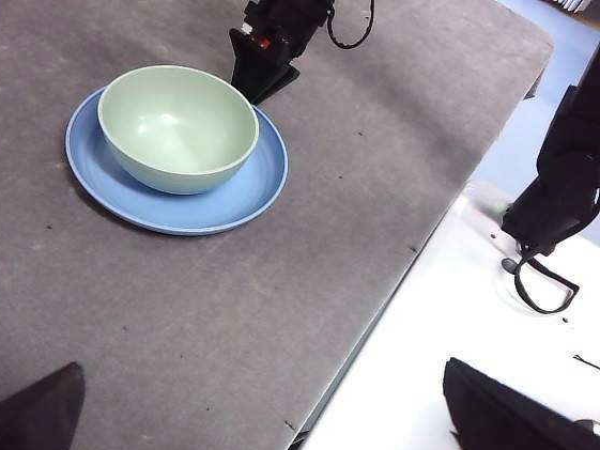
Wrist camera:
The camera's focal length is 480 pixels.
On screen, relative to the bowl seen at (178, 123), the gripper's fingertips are lower.
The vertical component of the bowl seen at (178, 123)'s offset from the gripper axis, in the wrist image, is 1.1 inches up.
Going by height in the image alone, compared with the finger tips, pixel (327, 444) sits lower.
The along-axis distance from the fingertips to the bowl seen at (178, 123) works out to 15.3 inches.
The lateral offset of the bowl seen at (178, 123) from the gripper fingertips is 3.4 inches to the left.
